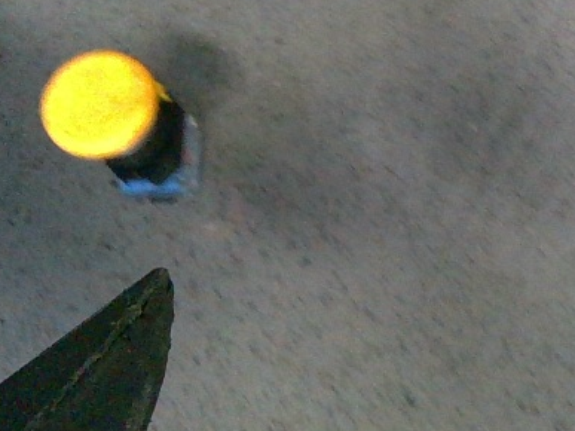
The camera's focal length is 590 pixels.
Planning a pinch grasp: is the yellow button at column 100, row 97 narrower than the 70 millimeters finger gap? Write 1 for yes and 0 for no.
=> 1
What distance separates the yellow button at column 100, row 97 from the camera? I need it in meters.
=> 0.183 meters
